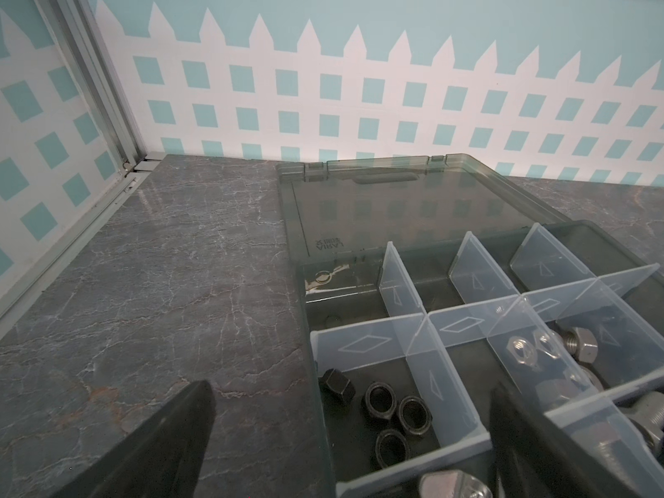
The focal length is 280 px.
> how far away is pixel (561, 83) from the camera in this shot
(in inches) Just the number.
14.6
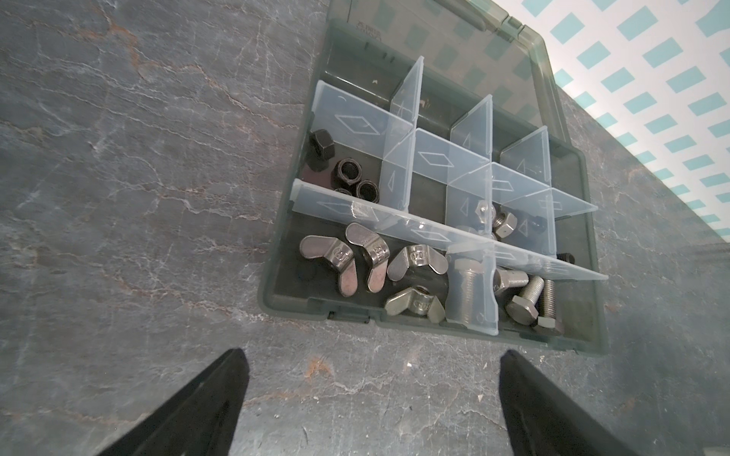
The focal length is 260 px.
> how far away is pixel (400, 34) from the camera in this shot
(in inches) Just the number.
11.1
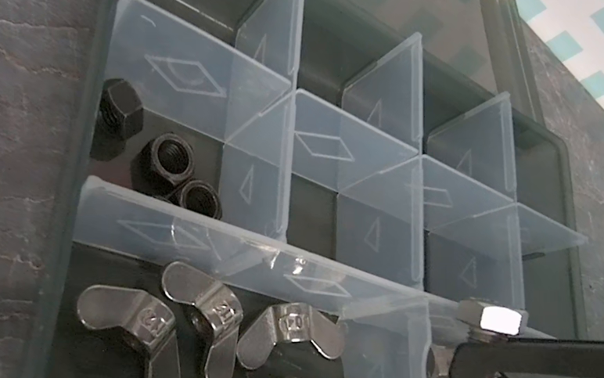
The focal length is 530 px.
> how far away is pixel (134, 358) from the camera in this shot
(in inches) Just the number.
7.6
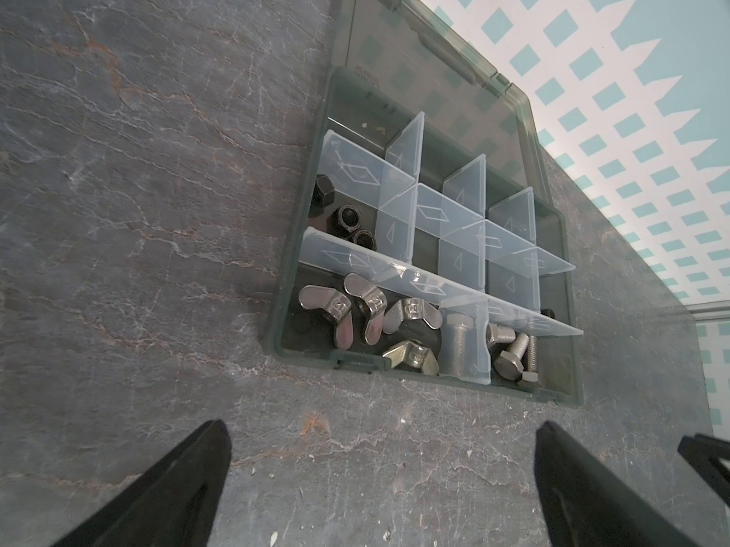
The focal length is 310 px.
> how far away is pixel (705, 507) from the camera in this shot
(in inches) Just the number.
19.2
